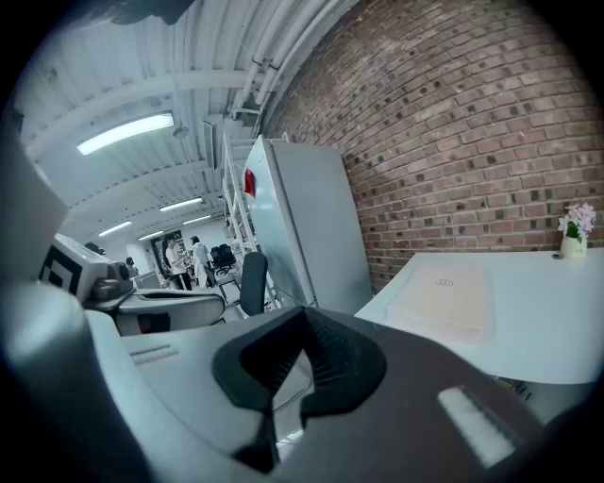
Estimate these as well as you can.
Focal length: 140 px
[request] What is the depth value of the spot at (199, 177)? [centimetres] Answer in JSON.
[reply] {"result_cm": 265.7}
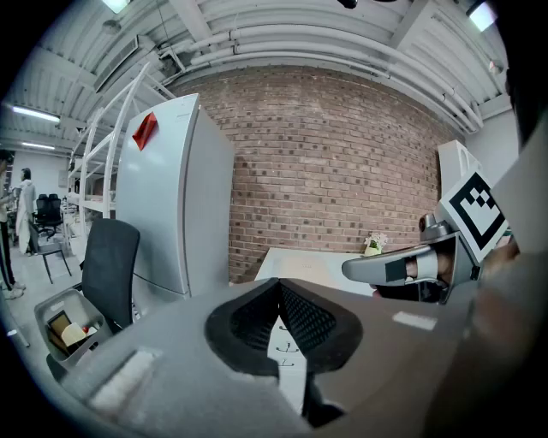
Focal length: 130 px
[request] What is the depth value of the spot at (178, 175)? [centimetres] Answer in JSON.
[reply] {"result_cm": 38.7}
